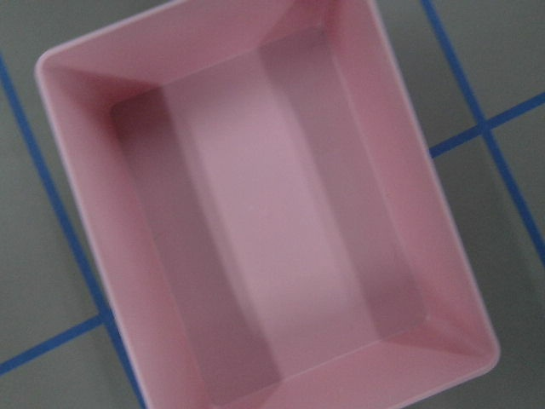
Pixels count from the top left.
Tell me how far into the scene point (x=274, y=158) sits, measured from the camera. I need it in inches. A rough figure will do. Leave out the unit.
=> 15
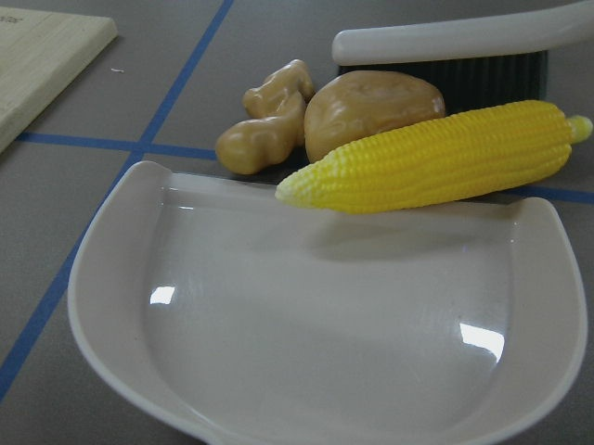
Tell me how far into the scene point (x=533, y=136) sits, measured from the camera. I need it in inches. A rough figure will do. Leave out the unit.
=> 9
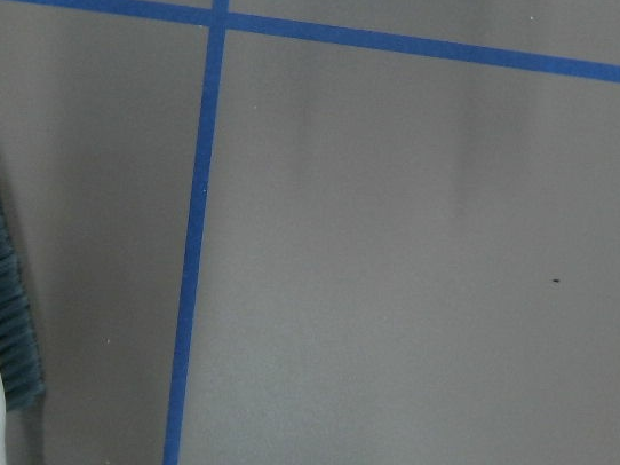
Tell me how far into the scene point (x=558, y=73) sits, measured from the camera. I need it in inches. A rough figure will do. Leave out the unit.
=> 13
